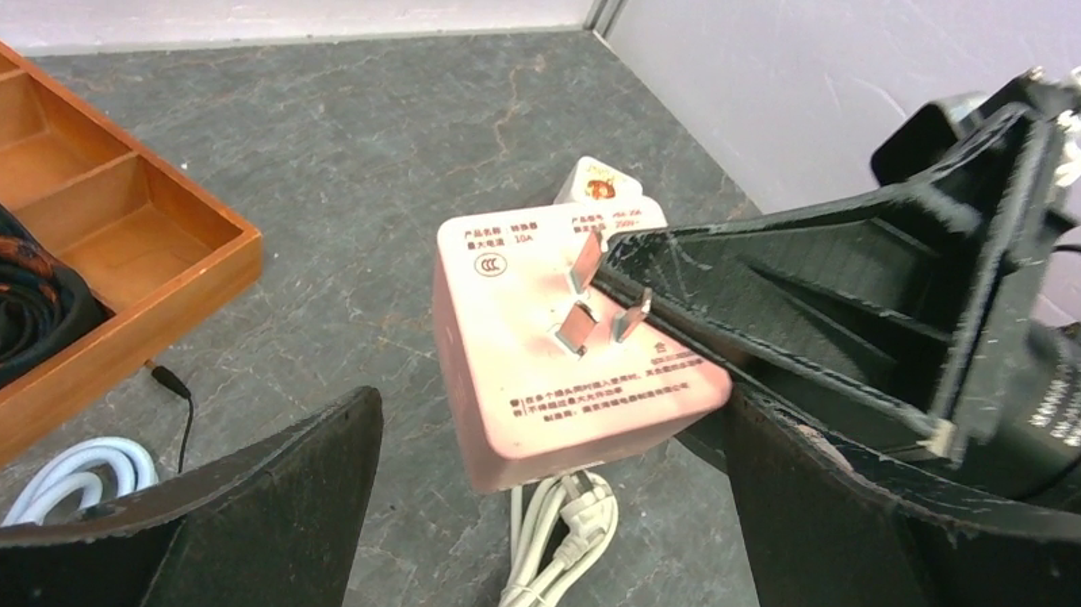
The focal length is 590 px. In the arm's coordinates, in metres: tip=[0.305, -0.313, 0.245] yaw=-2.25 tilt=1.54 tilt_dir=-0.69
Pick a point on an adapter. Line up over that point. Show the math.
Adapter: at (574, 385)
Where the gripper would land: (549, 399)
Error right in the image ≈ -0.003 m
Error up in the image ≈ -0.009 m (as if seen from straight overhead; perspective puts the point's pixel above the landing spot)
Image right, in the arm's axes = (cos(yaw), sin(yaw)) = (cos(-2.25), sin(-2.25)) = (-0.628, -0.778)
Image up, in the arm's axes = (-sin(yaw), cos(yaw)) = (0.778, -0.628)
Move = error right × image right + error up × image up = -0.003 × (-0.628, -0.778) + (-0.009) × (0.778, -0.628) = (-0.005, 0.008) m
Target = tip + move = (0.305, -0.313) + (-0.005, 0.008) = (0.300, -0.305) m
Length of the move = √((-0.005)² + 0.008²) = 0.009 m
Lined up to begin with (within 0.02 m)? 0.009 < 0.02, so yes
